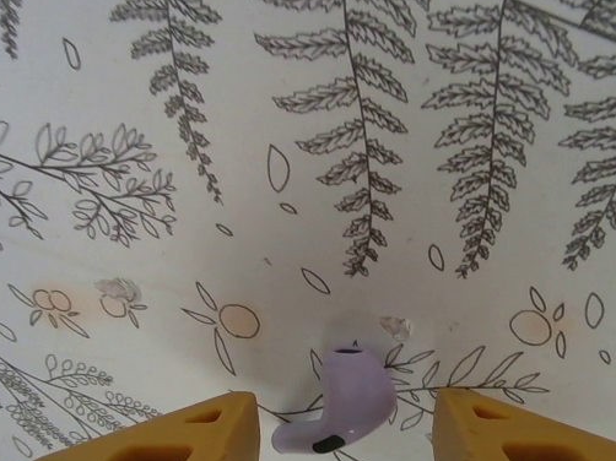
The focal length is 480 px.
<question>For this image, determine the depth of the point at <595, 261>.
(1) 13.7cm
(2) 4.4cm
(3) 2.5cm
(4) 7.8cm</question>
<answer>(4) 7.8cm</answer>
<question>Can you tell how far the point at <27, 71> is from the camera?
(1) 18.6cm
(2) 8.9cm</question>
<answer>(2) 8.9cm</answer>
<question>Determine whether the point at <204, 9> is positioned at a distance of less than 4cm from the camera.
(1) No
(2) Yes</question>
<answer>(1) No</answer>
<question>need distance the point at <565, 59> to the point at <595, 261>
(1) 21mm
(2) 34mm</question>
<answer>(2) 34mm</answer>
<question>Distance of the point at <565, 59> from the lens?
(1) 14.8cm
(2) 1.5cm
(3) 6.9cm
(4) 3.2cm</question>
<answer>(3) 6.9cm</answer>
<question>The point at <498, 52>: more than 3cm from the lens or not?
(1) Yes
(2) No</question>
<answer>(1) Yes</answer>
